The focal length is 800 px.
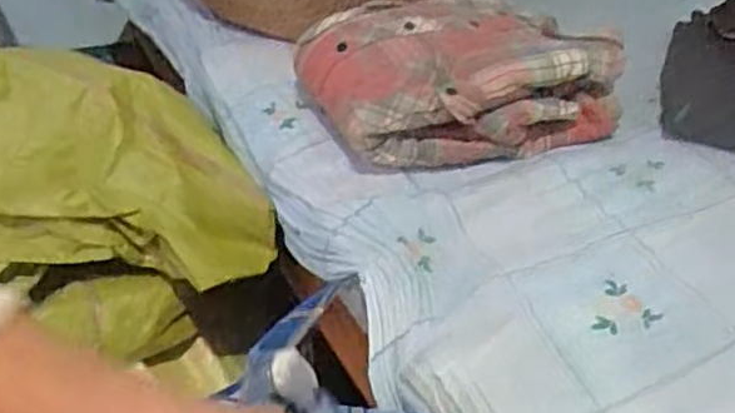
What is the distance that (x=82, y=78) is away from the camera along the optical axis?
870 mm

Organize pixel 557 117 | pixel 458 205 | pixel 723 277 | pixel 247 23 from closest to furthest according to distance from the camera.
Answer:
pixel 723 277
pixel 458 205
pixel 557 117
pixel 247 23

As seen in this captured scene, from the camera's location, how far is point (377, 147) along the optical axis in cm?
75.5

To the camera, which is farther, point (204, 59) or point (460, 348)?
point (204, 59)

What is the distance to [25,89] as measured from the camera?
2.830ft

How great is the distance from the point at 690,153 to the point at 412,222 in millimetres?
303

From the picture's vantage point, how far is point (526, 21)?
866 mm

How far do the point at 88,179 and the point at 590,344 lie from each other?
21.61 inches

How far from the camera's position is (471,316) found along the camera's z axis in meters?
0.606

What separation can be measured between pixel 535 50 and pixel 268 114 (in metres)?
0.297

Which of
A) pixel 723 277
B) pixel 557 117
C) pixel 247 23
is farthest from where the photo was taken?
pixel 247 23

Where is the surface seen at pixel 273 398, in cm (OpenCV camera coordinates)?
(-4.5, 9.2, 39.2)

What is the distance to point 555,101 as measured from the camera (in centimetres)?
78.3

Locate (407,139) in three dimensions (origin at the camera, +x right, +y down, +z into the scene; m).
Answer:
(0.039, -0.064, 0.765)

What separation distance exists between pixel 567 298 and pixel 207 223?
0.406 m

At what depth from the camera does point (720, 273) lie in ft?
2.072

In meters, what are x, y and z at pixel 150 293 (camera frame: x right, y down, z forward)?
(-0.214, 0.086, 0.817)

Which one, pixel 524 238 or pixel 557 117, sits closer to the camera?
pixel 524 238

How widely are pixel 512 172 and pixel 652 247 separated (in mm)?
166

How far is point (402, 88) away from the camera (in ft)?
2.448

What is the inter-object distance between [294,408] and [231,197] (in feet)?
1.560

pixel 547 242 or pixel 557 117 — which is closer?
pixel 547 242

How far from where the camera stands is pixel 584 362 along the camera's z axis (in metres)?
0.565
